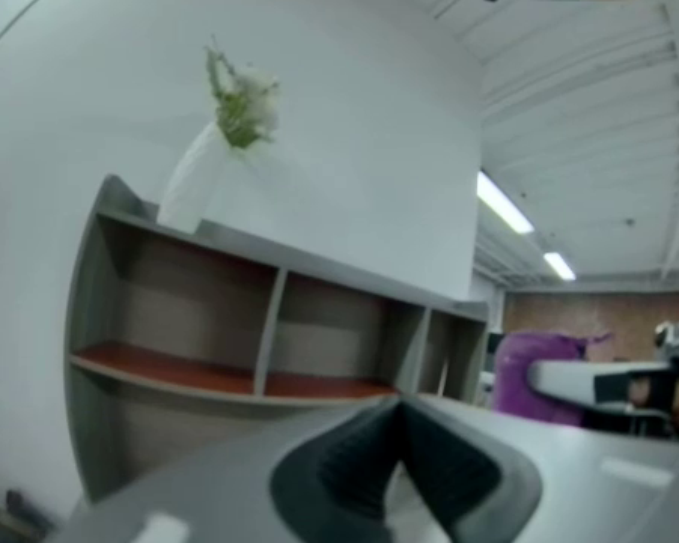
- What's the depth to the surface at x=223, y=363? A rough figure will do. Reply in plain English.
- That's 0.43 m.
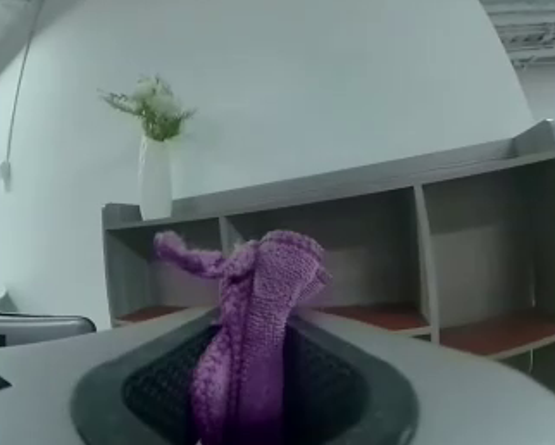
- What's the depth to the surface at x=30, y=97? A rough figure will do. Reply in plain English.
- That's 0.85 m.
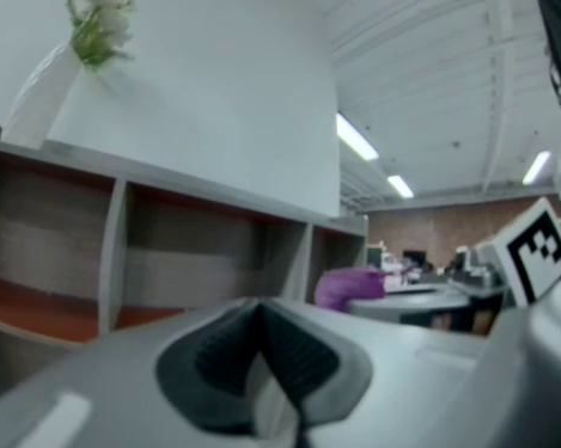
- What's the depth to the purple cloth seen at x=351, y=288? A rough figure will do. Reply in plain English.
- That's 0.16 m.
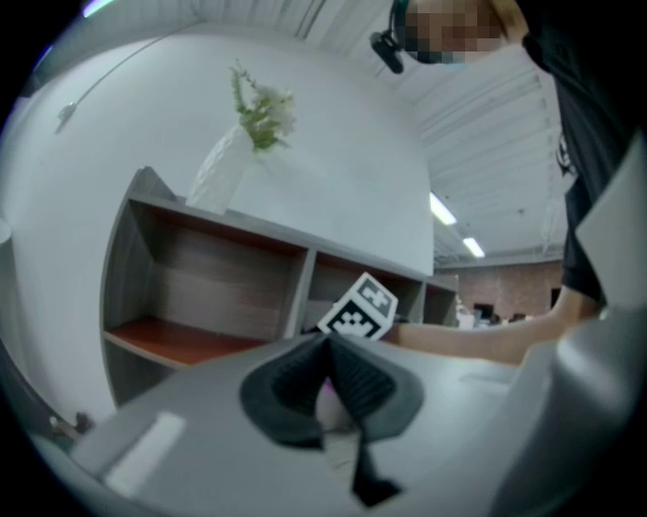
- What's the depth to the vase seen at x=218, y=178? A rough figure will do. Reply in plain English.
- That's 0.20 m.
